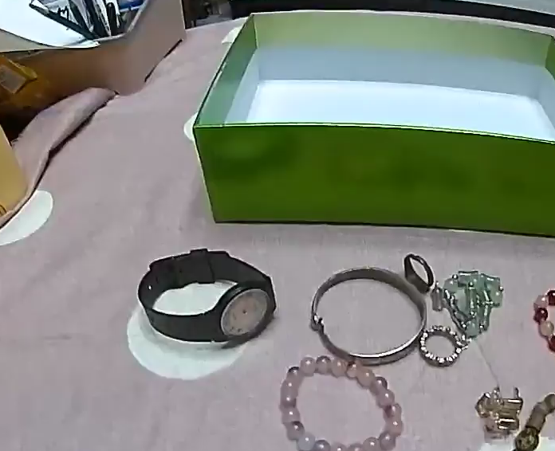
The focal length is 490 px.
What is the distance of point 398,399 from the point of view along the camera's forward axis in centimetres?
21.6

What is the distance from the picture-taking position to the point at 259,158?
10.95 inches

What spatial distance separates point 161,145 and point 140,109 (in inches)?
3.10

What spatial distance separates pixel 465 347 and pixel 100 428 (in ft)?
0.62

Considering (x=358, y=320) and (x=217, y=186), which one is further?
(x=217, y=186)

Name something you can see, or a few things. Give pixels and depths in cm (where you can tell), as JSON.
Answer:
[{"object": "sparkly little ring", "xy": [443, 347]}, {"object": "open green cardboard box", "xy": [419, 176], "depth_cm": 27.2}, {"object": "small dark ring", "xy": [417, 273]}, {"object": "black rubber-strapped wristwatch", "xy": [208, 309]}, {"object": "plain silver metal bangle", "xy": [365, 317]}]

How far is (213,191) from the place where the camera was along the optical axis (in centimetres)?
29.9

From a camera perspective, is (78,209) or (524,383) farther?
(78,209)

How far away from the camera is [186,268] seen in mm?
274

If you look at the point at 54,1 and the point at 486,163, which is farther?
the point at 54,1

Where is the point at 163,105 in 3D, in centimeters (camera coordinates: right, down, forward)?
(-10.7, -11.6, 44.8)

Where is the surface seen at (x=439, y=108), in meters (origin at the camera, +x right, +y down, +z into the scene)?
(0.138, -0.107, 0.406)

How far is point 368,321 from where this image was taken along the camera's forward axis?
25.1cm

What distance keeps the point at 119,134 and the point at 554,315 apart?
0.37 meters

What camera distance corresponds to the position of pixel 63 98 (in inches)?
18.34

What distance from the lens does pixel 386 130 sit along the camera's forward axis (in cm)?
25.5

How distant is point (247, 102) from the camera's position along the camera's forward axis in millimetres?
408

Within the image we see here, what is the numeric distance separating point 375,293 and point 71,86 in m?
0.38
